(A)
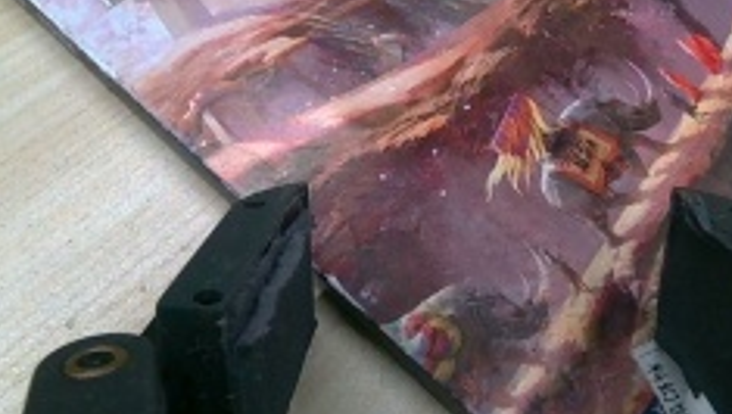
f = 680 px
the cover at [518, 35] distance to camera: 5.3 inches
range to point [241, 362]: 2.7 inches
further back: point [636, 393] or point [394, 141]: point [394, 141]
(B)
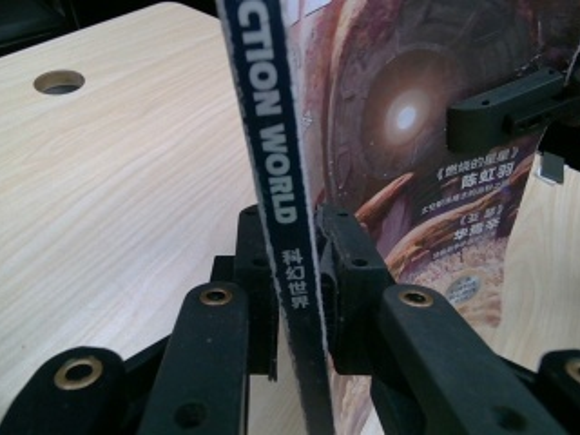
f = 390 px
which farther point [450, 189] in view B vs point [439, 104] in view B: point [450, 189] in view B
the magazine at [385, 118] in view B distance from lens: 5.6 inches
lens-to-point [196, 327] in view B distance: 2.5 inches
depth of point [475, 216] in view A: 4.5 inches
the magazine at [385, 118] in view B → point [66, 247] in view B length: 9.2 inches
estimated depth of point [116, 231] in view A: 4.6 inches
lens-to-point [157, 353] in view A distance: 2.7 inches
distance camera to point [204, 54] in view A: 5.1 inches
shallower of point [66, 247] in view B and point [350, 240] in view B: point [350, 240] in view B
